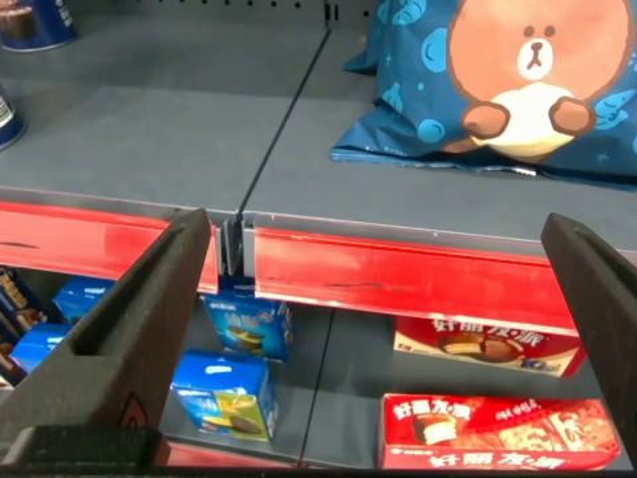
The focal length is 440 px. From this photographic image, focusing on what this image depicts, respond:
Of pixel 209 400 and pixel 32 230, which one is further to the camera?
pixel 209 400

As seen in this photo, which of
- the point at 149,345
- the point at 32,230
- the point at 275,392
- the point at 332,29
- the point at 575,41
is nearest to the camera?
the point at 149,345

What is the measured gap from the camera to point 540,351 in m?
0.565

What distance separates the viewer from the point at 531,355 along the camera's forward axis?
1.879 ft

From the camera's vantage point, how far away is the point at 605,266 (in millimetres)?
96

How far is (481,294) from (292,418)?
42.7 centimetres

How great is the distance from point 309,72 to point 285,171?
14.4 cm

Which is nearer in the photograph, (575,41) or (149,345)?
(149,345)

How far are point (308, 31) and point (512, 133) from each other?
28.8 cm

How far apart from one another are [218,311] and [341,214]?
1.259 feet

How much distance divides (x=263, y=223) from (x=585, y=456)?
16.91 inches

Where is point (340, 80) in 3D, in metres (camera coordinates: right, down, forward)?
(0.018, -0.131, 0.356)

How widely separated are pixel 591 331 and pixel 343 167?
19.0 centimetres

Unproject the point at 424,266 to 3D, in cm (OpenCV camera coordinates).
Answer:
(5.7, 1.5, 22.9)

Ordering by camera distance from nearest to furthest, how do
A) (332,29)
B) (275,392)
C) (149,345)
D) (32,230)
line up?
(149,345), (32,230), (332,29), (275,392)

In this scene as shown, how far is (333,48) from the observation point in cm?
40.3

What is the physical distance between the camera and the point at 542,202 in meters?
0.237

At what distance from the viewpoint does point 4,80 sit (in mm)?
392

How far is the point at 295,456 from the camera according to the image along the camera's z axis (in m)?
0.550

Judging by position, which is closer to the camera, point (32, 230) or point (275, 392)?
point (32, 230)

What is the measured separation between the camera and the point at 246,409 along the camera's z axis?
0.506m

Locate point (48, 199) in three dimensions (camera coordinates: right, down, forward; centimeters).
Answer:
(-16.5, -2.4, 27.7)

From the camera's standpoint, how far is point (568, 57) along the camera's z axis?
0.668 ft
